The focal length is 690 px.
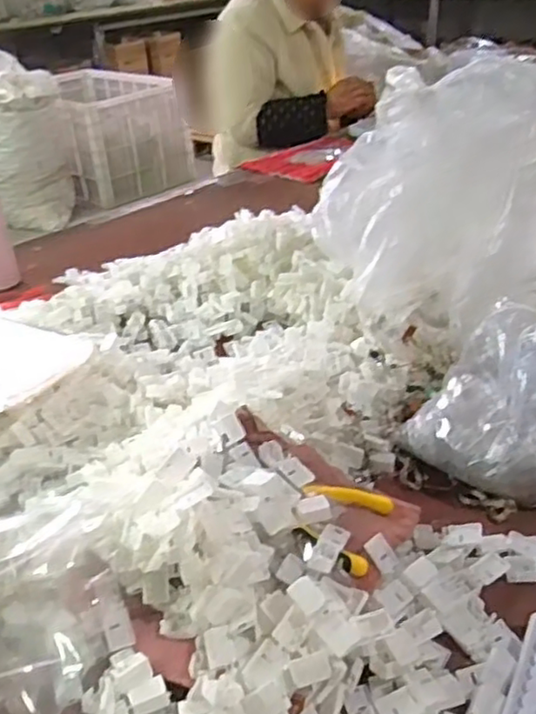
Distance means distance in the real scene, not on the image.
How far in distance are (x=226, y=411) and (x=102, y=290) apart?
450 mm

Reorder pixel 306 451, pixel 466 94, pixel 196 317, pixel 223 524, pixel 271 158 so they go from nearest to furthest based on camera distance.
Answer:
pixel 223 524 < pixel 306 451 < pixel 466 94 < pixel 196 317 < pixel 271 158

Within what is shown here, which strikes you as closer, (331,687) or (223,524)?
(331,687)

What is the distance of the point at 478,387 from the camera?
0.638 meters

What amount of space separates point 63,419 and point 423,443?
1.197 ft

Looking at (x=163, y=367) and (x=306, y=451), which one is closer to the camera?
(x=306, y=451)

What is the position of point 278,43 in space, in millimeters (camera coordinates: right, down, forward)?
(25, -766, 1753)

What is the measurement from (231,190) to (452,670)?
1.137 metres

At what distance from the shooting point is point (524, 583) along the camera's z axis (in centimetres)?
53.7

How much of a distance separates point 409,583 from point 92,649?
0.240m

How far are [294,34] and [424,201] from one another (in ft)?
3.665

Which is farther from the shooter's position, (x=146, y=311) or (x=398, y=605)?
(x=146, y=311)

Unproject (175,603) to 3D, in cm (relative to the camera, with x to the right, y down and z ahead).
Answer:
(-6.7, 17.8, 48.4)

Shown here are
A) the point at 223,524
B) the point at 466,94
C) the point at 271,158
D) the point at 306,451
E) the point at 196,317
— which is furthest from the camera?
the point at 271,158

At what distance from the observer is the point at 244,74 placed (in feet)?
5.952

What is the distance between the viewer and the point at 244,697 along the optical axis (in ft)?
1.369

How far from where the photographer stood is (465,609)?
514 millimetres

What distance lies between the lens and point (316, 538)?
51.1 centimetres

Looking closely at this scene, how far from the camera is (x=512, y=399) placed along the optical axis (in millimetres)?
594

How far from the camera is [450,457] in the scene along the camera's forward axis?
2.014 ft

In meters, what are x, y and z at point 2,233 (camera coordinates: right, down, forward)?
(-0.410, -0.190, 1.065)

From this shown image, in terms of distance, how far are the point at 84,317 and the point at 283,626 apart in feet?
1.915

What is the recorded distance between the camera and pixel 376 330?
30.58 inches
